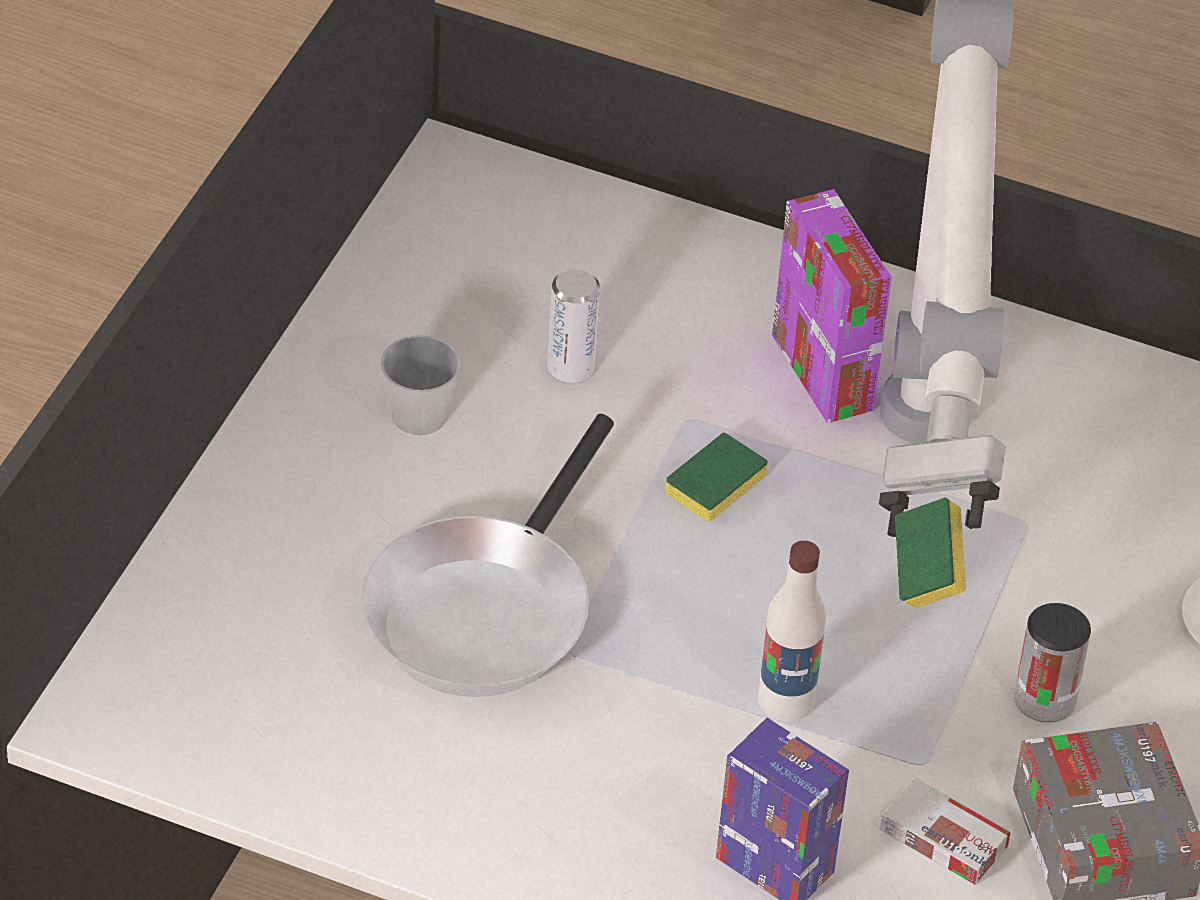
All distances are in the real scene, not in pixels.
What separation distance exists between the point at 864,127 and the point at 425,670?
2024 mm

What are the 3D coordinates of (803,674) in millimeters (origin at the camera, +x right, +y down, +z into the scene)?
(210, 232, 4356)

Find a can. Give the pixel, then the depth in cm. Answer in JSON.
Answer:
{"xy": [573, 326], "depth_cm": 466.5}

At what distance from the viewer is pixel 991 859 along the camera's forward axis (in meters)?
4.278

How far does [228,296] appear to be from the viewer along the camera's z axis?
4.549 meters

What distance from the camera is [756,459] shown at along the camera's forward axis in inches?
182.35

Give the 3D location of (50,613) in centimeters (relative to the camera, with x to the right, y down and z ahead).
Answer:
(-56.4, 16.8, 433.3)

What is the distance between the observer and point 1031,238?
483.3 cm

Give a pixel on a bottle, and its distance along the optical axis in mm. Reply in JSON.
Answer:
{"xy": [793, 639], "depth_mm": 4314}

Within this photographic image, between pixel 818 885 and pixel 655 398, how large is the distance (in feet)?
2.305

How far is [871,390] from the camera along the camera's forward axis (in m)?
4.701

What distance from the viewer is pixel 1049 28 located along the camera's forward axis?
21.035 ft

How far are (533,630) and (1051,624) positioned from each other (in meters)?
0.549

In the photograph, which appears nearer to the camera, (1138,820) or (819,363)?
(1138,820)

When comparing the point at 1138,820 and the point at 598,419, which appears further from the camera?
the point at 598,419

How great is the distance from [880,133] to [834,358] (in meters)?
1.637

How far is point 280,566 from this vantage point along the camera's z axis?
4.524m

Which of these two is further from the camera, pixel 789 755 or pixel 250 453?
pixel 250 453

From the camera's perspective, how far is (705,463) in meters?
4.624
